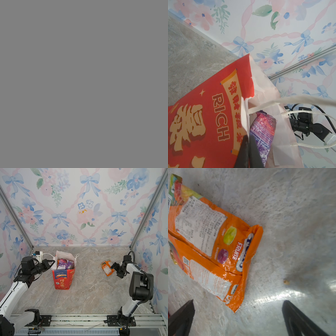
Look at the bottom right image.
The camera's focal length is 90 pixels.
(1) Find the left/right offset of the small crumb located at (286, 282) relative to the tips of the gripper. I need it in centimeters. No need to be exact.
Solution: Around 6 cm right.
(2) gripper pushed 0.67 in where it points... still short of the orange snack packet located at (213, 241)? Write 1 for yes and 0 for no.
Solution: 1
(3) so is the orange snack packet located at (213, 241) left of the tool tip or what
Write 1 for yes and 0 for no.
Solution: 1
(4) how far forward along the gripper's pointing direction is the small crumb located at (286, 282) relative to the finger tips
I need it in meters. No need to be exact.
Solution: 0.02 m.
